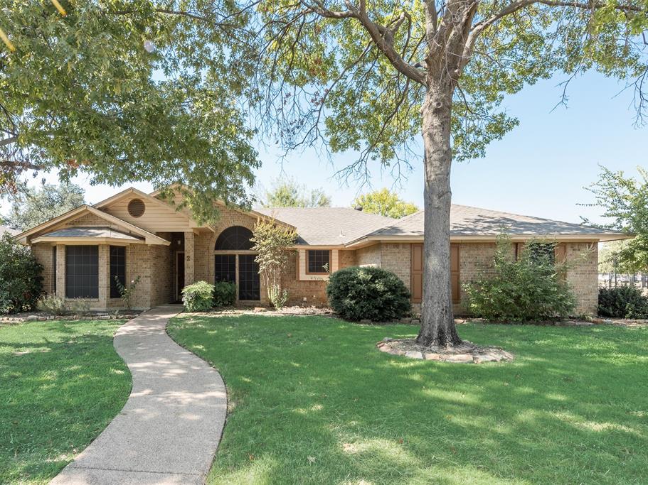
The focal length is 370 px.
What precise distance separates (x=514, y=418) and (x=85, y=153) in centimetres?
937

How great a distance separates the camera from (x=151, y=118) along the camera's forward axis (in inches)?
351

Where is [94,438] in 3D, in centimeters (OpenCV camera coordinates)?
(-230, 197, 373)

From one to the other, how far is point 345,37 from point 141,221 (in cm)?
1054

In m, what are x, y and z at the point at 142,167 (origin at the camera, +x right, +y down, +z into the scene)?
(-4.76, -1.98, 9.74)

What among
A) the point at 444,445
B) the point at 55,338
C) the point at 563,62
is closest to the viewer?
the point at 444,445

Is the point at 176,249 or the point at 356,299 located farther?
the point at 176,249

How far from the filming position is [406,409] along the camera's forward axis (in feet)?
14.3

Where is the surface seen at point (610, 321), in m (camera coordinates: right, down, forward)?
(9.34, 2.57, 11.85)

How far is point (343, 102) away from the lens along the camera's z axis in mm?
12148

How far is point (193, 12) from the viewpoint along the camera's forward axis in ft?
33.1

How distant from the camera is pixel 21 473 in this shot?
307 centimetres

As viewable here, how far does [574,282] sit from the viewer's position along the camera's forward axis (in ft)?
40.8

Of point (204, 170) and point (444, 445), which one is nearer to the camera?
point (444, 445)

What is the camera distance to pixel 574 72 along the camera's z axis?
862 cm

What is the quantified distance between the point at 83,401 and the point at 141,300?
10.8m

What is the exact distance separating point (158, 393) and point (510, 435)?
4395mm

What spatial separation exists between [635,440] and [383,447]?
8.19ft

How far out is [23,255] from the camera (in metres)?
14.1

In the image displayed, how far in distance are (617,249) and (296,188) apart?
30936mm

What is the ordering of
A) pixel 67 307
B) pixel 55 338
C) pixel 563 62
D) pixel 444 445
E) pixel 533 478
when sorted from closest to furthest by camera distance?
pixel 533 478
pixel 444 445
pixel 55 338
pixel 563 62
pixel 67 307

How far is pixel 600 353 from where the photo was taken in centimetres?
723
